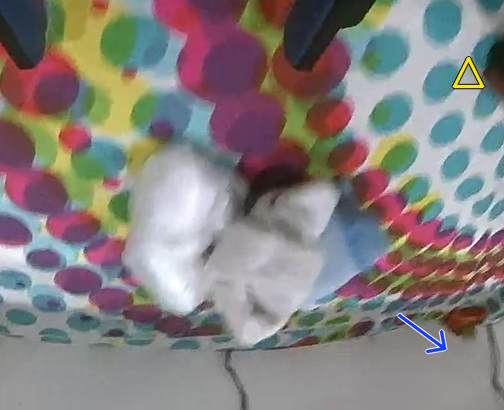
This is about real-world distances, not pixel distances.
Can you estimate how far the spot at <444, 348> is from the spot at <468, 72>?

Best guess: 0.363 metres.

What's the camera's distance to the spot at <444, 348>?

It's 0.417 metres away.

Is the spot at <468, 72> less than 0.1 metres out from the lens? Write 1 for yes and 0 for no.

0

